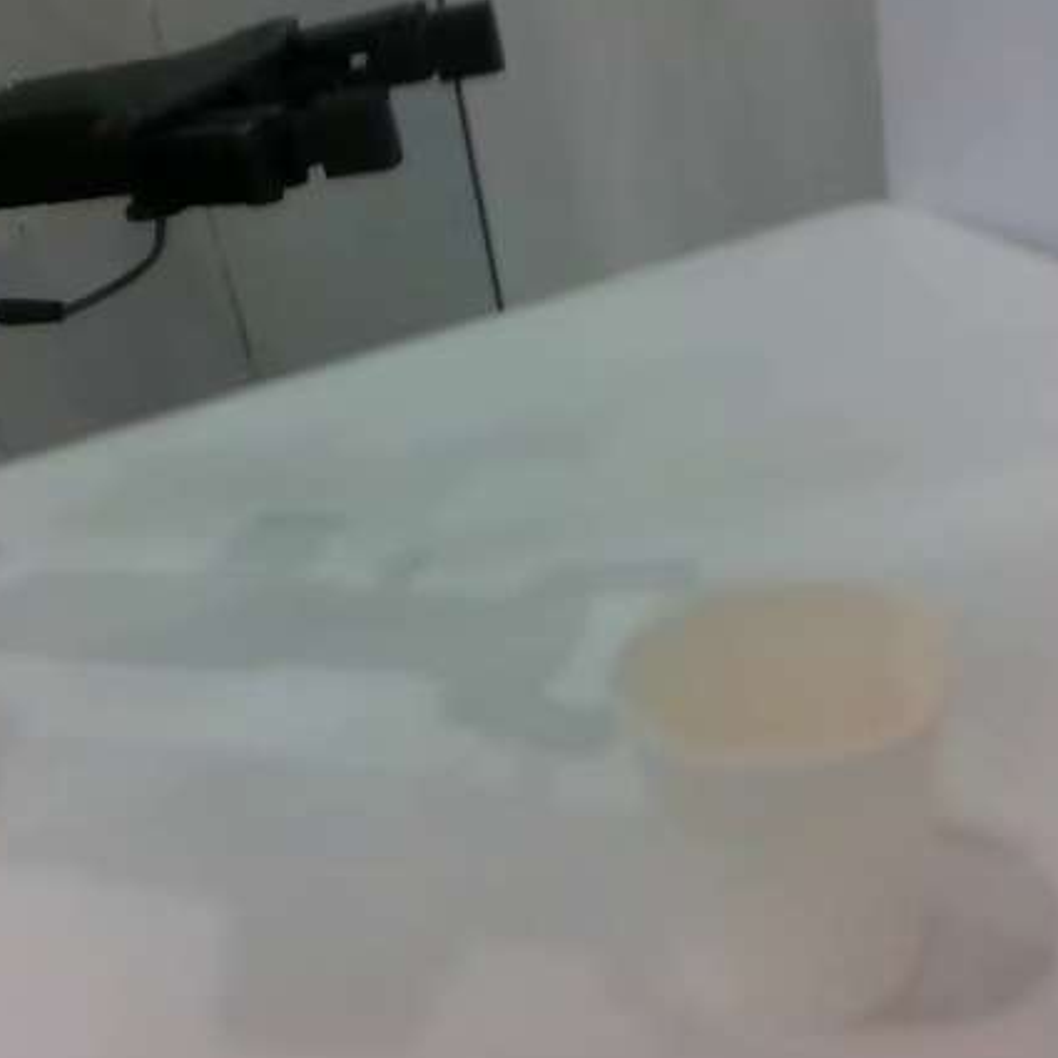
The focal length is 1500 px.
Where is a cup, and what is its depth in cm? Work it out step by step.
Location: (785, 703)
Opposite edges: (782, 586), (782, 1026)
Span in pixels = 1026 - 586 = 440 px
Actual span ~ 10.4 cm
Depth = focal length * actual span / span in pixels = 1500 * 10.4 / 440 = 35.5 cm
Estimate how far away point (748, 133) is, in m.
1.449
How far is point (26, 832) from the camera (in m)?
0.479
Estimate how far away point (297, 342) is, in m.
2.310
